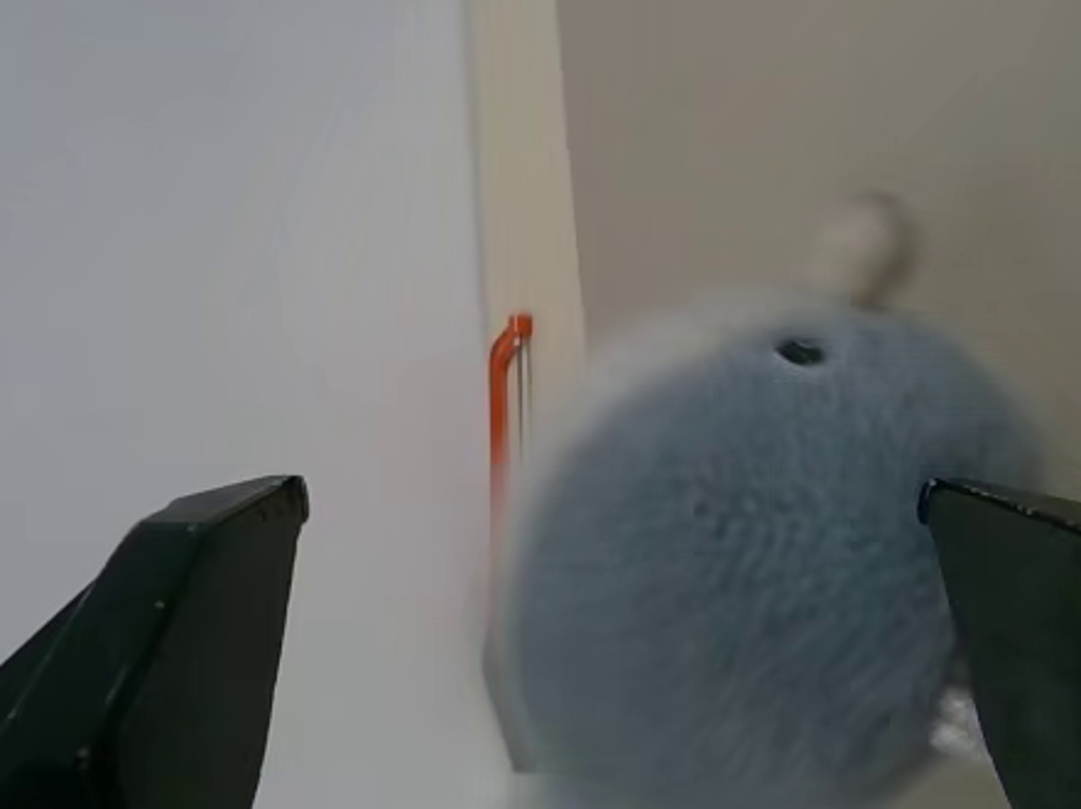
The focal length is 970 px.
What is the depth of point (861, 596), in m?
0.10
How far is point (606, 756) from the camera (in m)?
0.11
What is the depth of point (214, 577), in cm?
7.7
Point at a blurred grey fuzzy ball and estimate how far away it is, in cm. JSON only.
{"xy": [758, 572], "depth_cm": 10.4}
